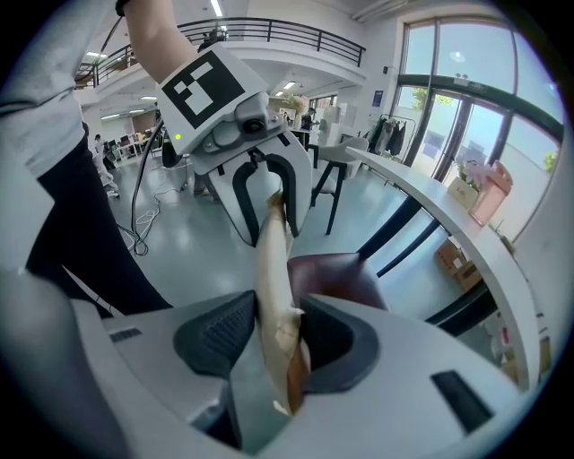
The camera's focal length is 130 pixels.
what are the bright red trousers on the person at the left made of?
the trousers on the person at the left are black, not red, and i can't tell what they're made of.
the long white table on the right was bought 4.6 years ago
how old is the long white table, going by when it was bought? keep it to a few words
4.6 years
I need to know: is the spot near (354, 143) over 50 inches from the camera? Answer yes or no.
no
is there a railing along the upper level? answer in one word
yes
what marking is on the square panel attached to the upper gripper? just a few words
a black and white square marker
